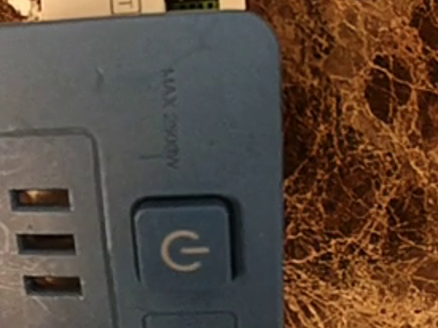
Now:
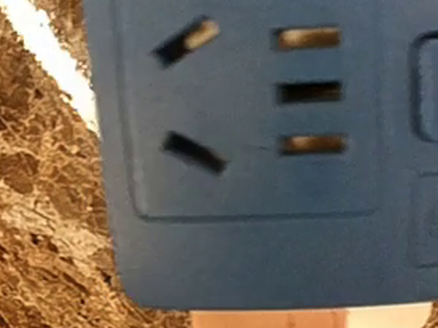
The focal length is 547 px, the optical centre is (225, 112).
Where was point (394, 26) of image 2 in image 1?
[111, 194]
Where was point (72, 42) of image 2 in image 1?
out of view
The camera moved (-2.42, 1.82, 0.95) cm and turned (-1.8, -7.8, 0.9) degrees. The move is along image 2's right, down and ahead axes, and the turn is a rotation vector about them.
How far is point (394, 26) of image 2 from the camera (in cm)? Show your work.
Match in image 1: (111, 194)
Lens distortion: too large to triangulate
Depth by eye ≈ 6.0 cm
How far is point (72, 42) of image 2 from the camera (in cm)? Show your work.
Match in image 1: out of view, so can't triangulate
Depth by eye ≈ 16.2 cm
